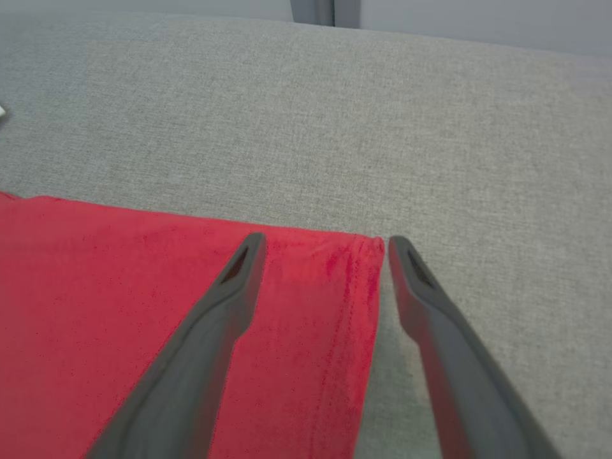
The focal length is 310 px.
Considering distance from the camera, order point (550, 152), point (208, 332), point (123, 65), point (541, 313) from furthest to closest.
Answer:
point (123, 65) → point (550, 152) → point (541, 313) → point (208, 332)

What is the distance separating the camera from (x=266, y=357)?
5.63 inches

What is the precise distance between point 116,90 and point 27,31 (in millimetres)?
132

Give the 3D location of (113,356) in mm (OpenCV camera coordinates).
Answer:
(-89, 59, 149)

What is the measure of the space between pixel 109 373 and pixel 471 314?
0.17 meters

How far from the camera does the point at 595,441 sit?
4.73 inches

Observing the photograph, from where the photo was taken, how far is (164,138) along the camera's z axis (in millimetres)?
196

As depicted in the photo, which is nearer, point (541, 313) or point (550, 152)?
point (541, 313)

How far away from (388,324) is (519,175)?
11.0 centimetres

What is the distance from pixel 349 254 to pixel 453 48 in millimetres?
168

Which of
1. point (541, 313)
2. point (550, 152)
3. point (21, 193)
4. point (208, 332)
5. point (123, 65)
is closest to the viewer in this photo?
point (208, 332)

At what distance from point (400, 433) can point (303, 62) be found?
22.1cm

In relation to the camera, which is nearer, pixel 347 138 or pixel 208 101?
pixel 347 138

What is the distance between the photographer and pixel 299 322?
0.489ft

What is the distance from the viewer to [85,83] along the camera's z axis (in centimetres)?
22.3

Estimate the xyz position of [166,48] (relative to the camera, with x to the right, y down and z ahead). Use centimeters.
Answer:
(-10.1, -13.2, 23.0)

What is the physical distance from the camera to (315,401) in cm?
13.6

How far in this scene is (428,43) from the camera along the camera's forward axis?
0.21 meters

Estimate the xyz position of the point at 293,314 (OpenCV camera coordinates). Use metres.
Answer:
(-0.006, 0.041, 0.151)

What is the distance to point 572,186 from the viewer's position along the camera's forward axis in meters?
0.16

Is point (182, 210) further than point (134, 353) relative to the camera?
Yes

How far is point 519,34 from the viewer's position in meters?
0.41

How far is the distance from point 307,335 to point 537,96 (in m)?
0.20
